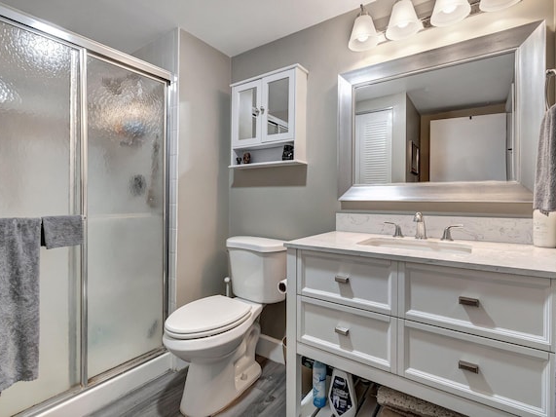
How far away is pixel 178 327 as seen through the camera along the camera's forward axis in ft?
4.35

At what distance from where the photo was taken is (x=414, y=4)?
143cm

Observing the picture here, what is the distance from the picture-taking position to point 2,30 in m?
1.20

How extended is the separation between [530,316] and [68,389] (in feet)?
6.51

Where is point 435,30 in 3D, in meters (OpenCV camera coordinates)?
(0.78, -0.88, 1.38)

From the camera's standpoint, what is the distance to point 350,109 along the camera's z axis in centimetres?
161

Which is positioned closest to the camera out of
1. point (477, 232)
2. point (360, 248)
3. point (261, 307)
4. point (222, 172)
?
point (360, 248)

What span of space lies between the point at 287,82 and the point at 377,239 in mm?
1072

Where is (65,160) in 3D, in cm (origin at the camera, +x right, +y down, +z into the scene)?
(-104, -24, 141)

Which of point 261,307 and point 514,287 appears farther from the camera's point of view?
point 261,307

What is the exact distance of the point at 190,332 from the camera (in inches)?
51.1

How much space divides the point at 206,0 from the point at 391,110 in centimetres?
118

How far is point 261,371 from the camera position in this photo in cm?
178

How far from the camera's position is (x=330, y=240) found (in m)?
1.30

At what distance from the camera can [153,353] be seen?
1.78 metres

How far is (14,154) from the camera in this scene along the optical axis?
4.15 ft

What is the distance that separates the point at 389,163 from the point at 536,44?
0.73m

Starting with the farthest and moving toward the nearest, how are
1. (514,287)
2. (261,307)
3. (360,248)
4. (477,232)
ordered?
(261,307)
(477,232)
(360,248)
(514,287)

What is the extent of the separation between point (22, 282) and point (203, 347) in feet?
2.54

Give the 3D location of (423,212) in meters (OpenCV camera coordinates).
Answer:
(0.73, 0.02, 1.41)

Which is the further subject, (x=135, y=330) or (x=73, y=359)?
(x=135, y=330)

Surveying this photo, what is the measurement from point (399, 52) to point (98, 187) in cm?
177

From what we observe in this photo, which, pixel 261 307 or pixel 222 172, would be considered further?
pixel 222 172
